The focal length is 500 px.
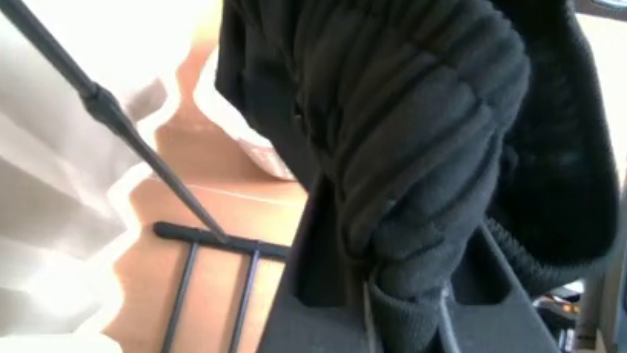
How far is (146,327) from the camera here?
1.274 meters

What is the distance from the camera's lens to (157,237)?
135.7cm

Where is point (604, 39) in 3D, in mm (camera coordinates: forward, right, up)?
(1457, 888, 421)

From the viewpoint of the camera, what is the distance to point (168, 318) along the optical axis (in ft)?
4.199

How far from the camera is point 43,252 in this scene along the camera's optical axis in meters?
1.020

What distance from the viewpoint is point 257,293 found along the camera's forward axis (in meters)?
1.289

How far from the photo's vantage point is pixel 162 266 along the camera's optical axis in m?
1.329

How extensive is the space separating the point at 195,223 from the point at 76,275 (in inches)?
12.54

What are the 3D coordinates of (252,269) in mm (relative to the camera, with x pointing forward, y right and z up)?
(1314, -157, -242)

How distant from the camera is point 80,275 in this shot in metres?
1.172

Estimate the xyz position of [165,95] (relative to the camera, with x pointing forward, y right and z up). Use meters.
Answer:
(1.477, -0.430, 0.237)

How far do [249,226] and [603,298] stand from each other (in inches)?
40.03

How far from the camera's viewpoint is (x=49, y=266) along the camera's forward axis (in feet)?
3.435

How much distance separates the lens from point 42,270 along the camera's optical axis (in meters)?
1.027
